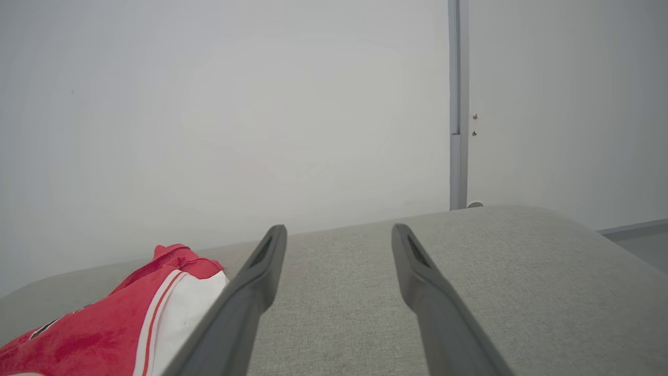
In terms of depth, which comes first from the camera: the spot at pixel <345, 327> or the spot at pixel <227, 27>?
The spot at pixel <345, 327>.

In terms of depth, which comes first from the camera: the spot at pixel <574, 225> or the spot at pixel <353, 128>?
The spot at pixel <574, 225>.

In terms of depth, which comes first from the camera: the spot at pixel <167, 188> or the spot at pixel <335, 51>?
The spot at pixel <335, 51>.

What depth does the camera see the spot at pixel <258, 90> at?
0.517 m.

